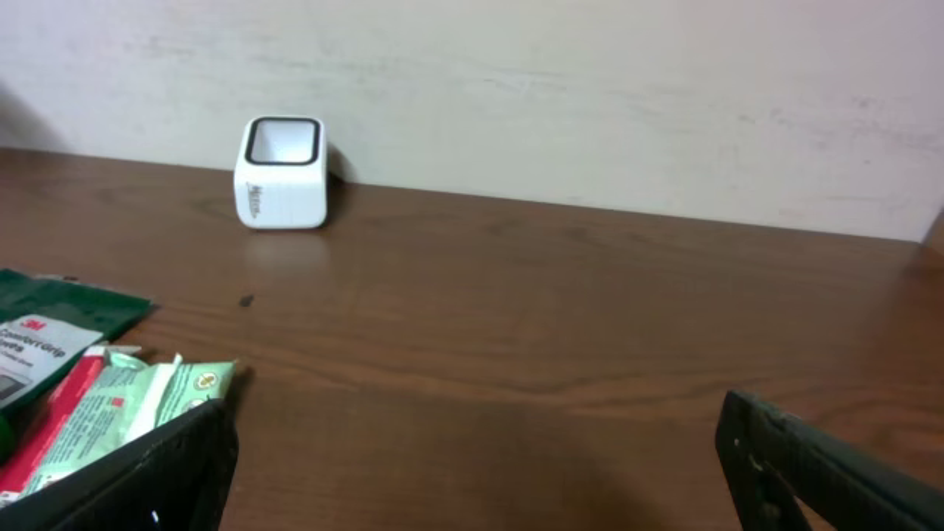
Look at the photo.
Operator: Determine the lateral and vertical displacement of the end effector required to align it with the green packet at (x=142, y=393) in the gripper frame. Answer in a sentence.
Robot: In the gripper's own frame, pointing the fingers straight at the green packet at (x=142, y=393) calls for a shift of 185 millimetres left and 107 millimetres down.
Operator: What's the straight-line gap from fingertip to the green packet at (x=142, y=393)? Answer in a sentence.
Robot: The green packet at (x=142, y=393) sits 256 millimetres from the gripper's fingertips.
